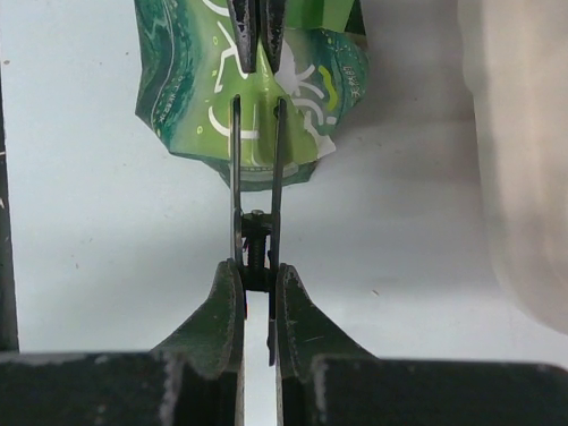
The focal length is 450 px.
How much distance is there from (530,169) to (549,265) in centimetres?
4.9

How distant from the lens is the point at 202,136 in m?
0.204

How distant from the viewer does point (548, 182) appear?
218 mm

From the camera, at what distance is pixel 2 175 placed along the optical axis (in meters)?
0.365

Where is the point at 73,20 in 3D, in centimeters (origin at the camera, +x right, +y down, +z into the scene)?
(-16.6, -15.2, 34.5)

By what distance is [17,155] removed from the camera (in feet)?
1.149

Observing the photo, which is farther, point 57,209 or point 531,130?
point 57,209

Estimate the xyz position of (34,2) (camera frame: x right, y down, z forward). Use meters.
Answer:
(-0.198, -0.167, 0.346)

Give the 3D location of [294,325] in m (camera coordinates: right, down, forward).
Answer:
(0.002, 0.023, 0.091)

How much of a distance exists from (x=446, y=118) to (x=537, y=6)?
125mm

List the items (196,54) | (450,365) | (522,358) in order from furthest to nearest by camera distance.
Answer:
(522,358), (196,54), (450,365)

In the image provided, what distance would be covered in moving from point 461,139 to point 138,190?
249mm

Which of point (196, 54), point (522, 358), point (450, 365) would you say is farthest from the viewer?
point (522, 358)

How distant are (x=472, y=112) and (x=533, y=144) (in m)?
0.121

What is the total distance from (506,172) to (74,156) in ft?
1.001

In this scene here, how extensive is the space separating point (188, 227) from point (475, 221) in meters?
0.218

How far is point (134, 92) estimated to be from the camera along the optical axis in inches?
13.53

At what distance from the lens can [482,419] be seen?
0.104 feet

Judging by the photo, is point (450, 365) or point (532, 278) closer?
point (450, 365)

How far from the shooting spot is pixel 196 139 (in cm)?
20.6

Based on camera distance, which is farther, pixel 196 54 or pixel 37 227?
pixel 37 227

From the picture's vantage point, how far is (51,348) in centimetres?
35.2

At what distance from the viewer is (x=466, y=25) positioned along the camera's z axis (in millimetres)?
237
